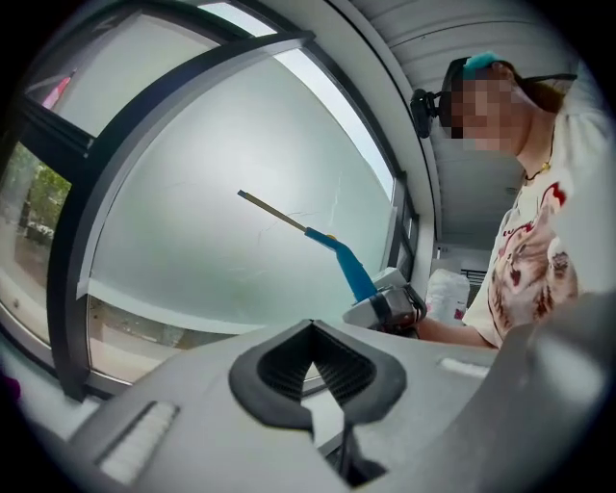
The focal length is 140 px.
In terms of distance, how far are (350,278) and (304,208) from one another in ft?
1.578

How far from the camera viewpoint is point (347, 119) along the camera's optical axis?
0.894 metres

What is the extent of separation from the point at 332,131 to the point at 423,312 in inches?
38.58

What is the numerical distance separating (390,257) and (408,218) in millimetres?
1159

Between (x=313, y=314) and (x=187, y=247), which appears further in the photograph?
(x=313, y=314)

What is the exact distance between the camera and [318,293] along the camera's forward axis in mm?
728

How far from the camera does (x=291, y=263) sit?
608 mm

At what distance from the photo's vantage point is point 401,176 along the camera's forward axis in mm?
1462

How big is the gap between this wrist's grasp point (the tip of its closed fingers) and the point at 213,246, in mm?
436

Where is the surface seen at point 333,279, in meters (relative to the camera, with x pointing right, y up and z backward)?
(0.135, -0.180, -0.803)

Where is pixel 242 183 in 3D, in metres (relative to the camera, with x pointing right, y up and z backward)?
(-0.235, 0.225, -0.452)

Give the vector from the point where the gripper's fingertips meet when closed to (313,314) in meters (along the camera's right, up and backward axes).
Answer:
(0.011, -0.295, -0.609)

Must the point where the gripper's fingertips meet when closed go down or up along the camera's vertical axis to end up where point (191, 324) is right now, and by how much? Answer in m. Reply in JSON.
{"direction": "down", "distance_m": 0.198}

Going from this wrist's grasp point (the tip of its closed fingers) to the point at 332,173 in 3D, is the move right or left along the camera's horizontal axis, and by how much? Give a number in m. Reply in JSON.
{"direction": "right", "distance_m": 0.118}

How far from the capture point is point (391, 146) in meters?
1.233

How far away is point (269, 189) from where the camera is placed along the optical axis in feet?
1.714

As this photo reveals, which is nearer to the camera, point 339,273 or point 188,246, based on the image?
point 188,246

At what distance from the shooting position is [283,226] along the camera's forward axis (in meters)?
0.572

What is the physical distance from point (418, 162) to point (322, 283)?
1.685m

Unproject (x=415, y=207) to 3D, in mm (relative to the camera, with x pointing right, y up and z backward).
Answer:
(1633, 628, -1908)

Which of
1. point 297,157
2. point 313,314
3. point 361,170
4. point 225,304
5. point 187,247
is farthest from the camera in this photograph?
point 361,170

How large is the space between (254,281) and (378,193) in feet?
3.932

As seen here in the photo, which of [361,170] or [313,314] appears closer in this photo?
[313,314]

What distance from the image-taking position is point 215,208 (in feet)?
1.325

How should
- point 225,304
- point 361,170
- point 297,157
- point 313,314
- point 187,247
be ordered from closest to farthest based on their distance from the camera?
1. point 187,247
2. point 225,304
3. point 297,157
4. point 313,314
5. point 361,170

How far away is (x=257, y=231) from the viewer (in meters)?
0.504

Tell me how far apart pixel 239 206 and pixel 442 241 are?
3783 millimetres
